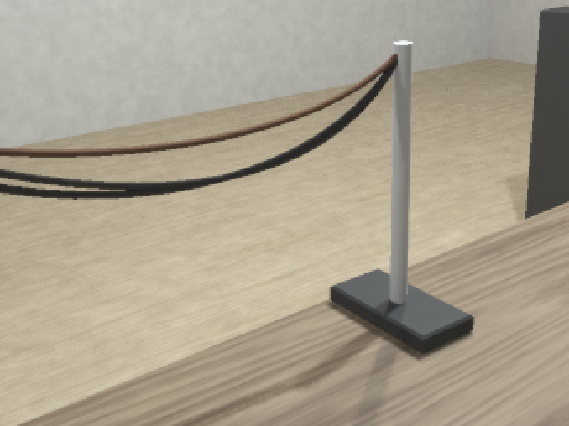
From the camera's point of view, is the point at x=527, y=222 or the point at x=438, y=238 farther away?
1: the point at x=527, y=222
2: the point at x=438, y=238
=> 2
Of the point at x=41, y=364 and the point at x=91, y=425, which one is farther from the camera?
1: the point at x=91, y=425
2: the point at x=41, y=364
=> 2
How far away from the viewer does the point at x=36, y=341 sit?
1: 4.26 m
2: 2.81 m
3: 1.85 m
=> 3
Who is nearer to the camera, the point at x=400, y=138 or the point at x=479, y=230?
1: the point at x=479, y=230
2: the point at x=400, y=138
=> 2
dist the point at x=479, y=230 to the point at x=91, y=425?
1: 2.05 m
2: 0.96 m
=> 1
